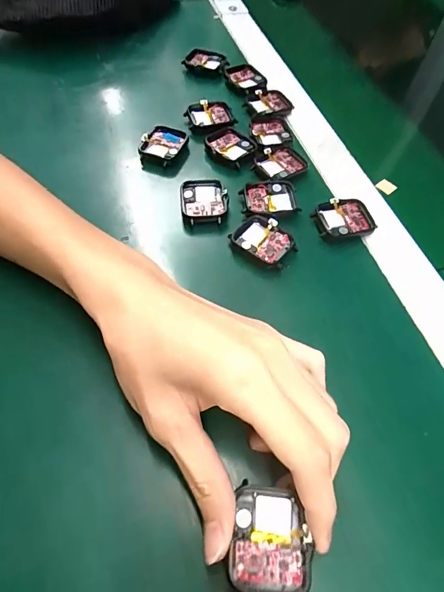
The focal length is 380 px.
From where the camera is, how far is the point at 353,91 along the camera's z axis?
81.5 centimetres

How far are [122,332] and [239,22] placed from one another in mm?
519

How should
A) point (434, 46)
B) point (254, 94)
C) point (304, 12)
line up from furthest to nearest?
point (434, 46) > point (304, 12) > point (254, 94)

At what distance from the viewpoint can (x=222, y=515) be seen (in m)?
0.173

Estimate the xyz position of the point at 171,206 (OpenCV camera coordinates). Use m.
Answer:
(-0.075, -0.133, 0.561)

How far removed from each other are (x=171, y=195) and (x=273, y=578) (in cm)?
47.2

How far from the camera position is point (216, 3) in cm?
51.4

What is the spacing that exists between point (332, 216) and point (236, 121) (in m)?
0.143

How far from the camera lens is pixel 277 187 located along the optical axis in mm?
323

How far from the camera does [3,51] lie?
0.452 m

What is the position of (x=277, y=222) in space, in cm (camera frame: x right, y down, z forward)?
(4.4, -5.8, 29.9)

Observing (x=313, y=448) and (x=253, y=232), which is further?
(x=253, y=232)

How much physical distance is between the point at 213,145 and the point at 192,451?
0.906ft

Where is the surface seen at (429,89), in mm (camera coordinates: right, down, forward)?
(418, -417, 768)

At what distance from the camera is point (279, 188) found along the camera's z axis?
323 mm

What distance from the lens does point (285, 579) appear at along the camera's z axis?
0.548 ft

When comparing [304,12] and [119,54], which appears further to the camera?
[304,12]

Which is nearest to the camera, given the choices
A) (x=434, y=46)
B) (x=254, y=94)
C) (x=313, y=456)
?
(x=313, y=456)

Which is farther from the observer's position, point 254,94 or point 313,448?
point 254,94

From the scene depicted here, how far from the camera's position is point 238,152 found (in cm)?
34.8

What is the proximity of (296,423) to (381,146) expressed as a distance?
0.913m

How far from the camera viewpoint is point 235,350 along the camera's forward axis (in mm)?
175

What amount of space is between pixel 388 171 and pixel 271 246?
0.814 m
